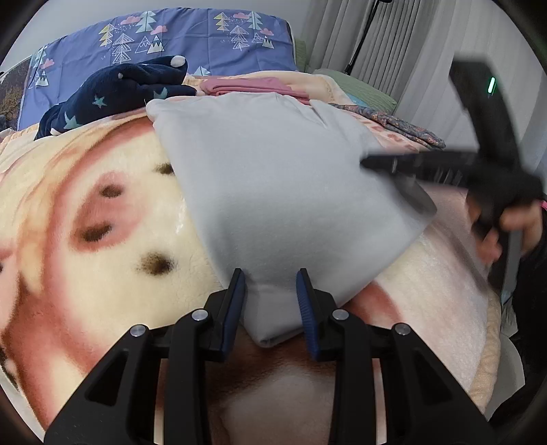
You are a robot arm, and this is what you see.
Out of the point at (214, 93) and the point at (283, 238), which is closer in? point at (283, 238)
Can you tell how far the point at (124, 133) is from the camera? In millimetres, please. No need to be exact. 180
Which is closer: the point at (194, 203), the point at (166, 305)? point at (166, 305)
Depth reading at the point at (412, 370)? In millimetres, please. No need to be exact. 44
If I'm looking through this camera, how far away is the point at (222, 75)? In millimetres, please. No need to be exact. 779
